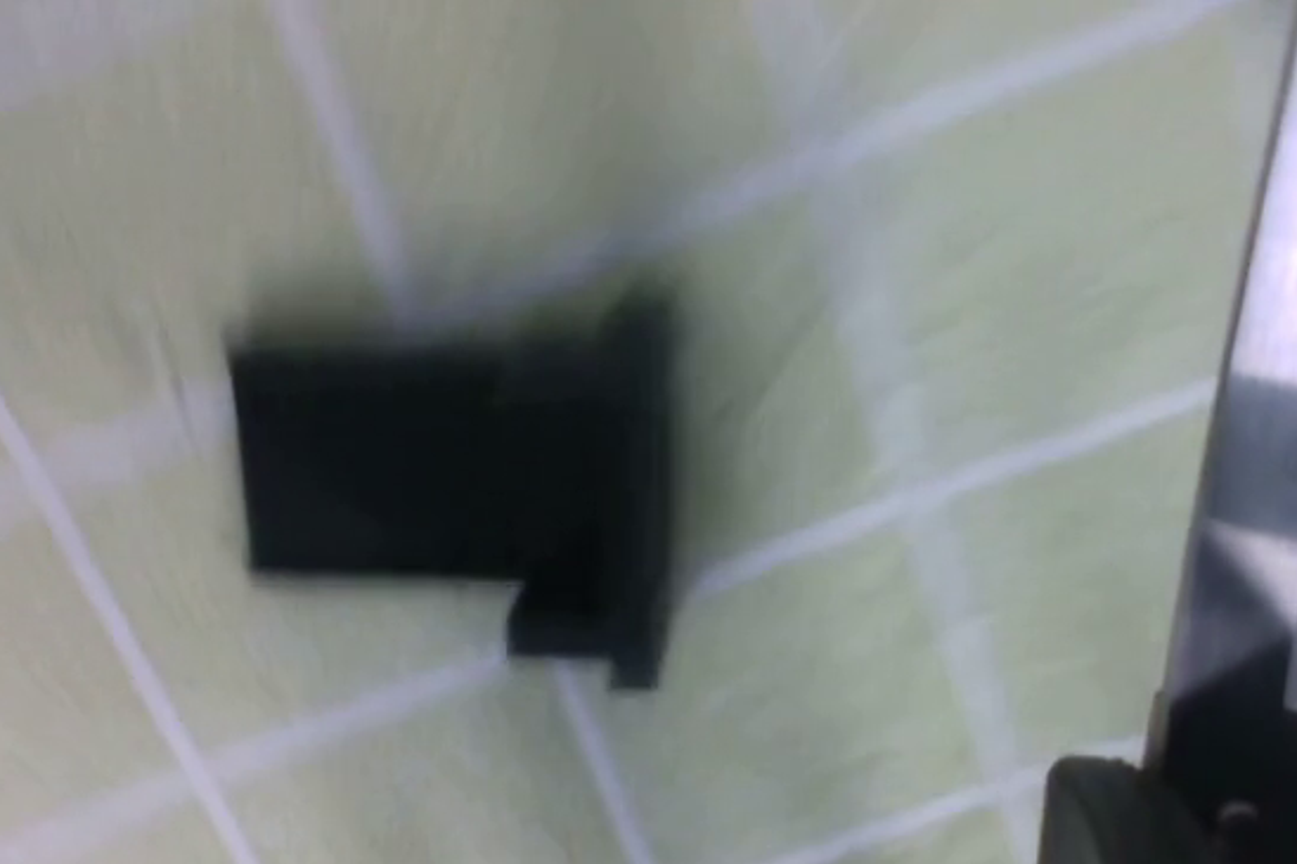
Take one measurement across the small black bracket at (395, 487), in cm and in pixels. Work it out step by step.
True span ≈ 5.3 cm
Opposite edges: (244, 487), (675, 487)
Span in the image = 675 - 244 = 431 px
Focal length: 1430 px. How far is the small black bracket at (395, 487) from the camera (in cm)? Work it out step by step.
Distance = focal length · true span / span in the image = 1430 · 5.3 / 431 = 17.6 cm
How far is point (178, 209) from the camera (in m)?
0.174
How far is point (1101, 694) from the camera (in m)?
0.190
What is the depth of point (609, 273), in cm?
17.5
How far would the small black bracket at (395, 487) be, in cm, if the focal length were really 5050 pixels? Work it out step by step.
Distance = focal length · true span / span in the image = 5050 · 5.3 / 431 = 62.1 cm
